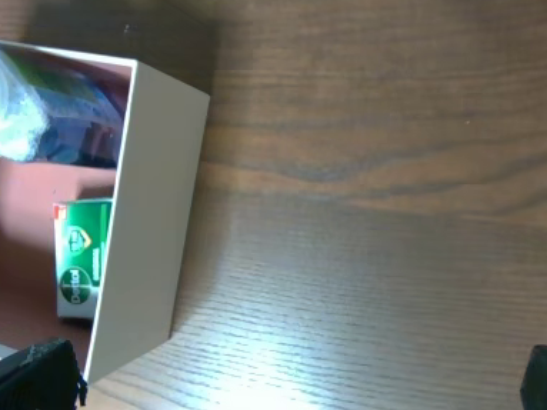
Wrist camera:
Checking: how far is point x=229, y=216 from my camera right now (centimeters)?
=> I'd estimate 33.9 centimetres.
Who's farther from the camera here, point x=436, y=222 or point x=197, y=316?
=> I think point x=197, y=316.
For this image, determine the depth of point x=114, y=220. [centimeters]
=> Approximately 26.3 centimetres.
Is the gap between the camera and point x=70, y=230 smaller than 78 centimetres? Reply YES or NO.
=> YES
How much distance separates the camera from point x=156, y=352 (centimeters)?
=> Around 35.9 centimetres.
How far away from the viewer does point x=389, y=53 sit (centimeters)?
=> Roughly 30.2 centimetres from the viewpoint.
